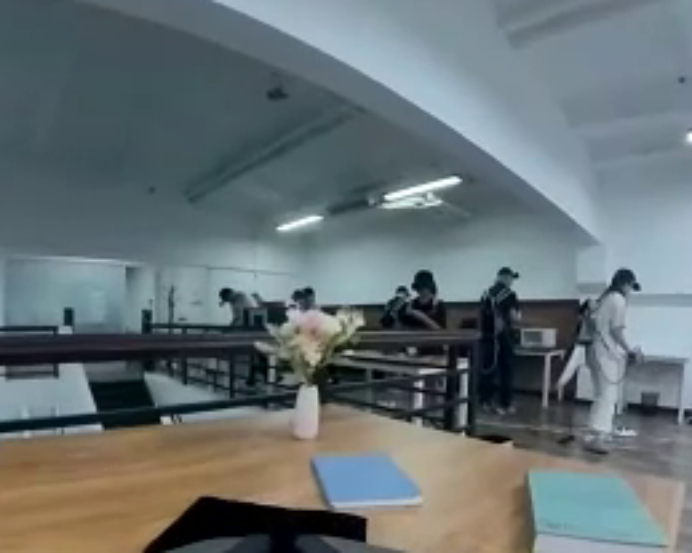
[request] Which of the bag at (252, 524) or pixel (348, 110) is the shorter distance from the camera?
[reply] The bag at (252, 524).
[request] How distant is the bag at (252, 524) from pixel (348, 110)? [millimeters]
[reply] Around 3912 millimeters.
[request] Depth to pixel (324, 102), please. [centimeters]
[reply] Around 385.9 centimeters.
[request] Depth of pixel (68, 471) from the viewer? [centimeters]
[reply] Around 51.2 centimeters.
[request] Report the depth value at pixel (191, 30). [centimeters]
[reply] Around 132.3 centimeters.
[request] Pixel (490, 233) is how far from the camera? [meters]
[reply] Around 5.470 meters.
